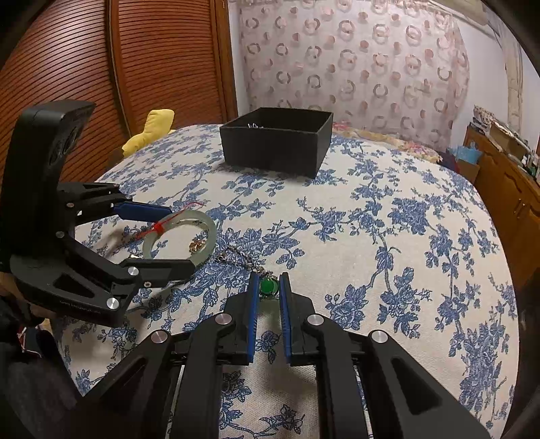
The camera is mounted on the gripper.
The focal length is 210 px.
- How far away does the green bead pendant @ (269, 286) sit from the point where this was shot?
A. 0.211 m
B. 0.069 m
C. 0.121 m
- C
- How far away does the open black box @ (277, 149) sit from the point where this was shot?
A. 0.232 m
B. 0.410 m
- A
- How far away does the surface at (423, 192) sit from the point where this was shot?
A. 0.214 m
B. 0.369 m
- A
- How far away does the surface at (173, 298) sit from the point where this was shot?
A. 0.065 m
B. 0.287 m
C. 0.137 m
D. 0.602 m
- C
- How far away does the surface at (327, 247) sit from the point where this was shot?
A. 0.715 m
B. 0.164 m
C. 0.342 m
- B
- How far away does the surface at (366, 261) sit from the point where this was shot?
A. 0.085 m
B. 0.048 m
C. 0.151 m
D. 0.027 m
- C
